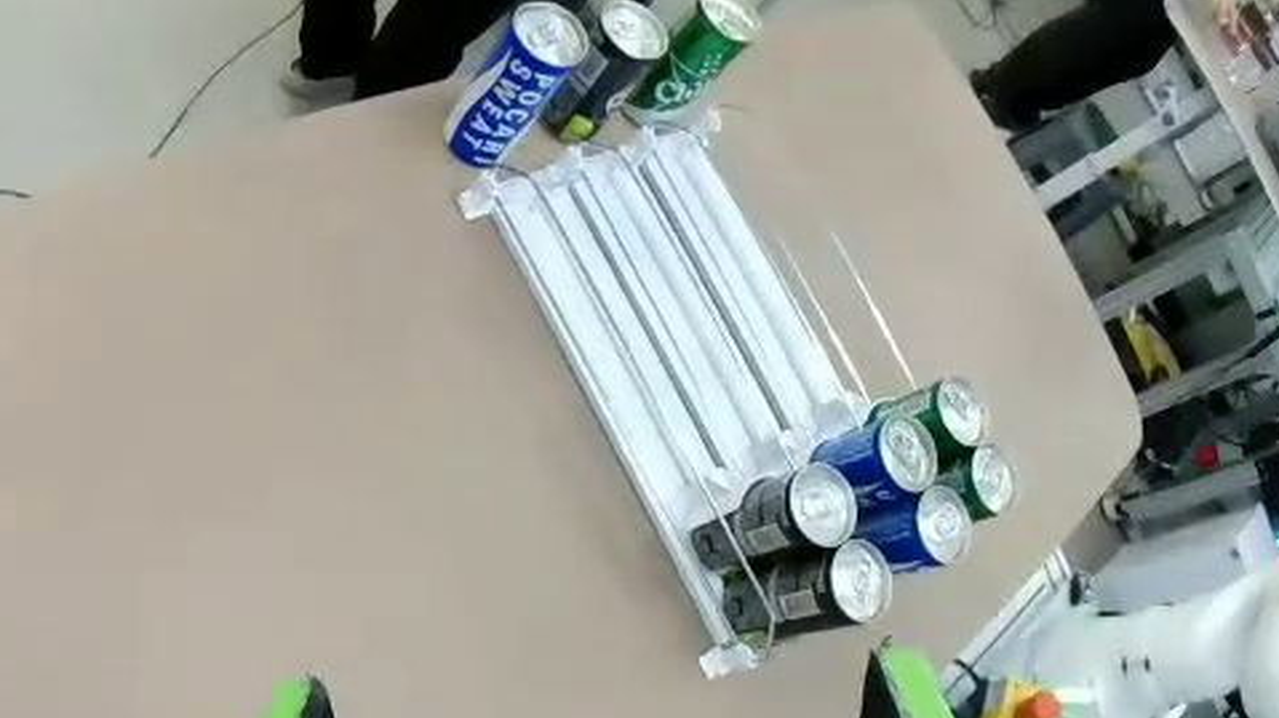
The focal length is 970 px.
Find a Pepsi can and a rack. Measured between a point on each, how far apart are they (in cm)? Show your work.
Pepsi can: at (543, 44), depth ≈ 58.1 cm
Rack: at (708, 377), depth ≈ 71.0 cm
Offset in the image plane ≈ 24.1 cm
Depth offset = 71.0 − 58.1 = 12.9 cm
Distance = √(offset in the image plane² + depth offset²) = √(24.1² + 12.9²) = 27.3 cm
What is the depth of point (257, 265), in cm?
59.4
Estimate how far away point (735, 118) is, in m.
0.820
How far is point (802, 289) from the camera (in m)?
0.791
